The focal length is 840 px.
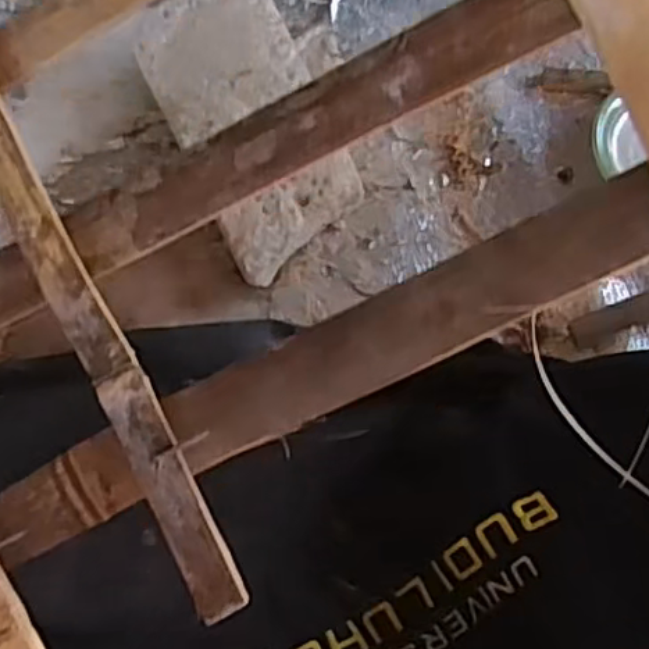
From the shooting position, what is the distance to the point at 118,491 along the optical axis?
0.281 metres

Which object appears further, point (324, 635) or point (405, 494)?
point (405, 494)

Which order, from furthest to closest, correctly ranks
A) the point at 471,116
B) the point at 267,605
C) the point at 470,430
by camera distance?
the point at 471,116
the point at 470,430
the point at 267,605

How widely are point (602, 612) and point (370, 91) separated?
12.28 inches

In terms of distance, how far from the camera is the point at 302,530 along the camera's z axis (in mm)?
498

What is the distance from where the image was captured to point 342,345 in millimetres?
262

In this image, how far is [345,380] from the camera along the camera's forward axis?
262 mm

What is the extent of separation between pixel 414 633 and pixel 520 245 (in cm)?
33.1

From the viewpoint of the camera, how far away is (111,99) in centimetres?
74.0

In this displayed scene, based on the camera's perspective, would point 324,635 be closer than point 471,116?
Yes

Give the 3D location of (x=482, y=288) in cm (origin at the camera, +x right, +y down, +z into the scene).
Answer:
(4.8, -1.1, 25.4)

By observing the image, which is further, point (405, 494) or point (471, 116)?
point (471, 116)

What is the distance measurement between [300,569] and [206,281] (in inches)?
10.99

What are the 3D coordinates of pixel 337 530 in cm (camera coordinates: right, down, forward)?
(0.9, 13.8, 55.8)

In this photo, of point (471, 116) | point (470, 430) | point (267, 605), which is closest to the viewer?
point (267, 605)

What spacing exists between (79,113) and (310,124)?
518 millimetres

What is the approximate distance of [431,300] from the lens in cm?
25.7

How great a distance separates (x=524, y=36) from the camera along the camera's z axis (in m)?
0.255

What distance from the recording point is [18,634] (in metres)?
0.282

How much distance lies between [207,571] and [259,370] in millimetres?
65

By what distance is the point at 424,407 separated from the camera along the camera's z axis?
566 millimetres

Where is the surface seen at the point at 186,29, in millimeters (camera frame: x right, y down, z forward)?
(-101, -218, 642)

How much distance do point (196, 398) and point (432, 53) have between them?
0.430 ft
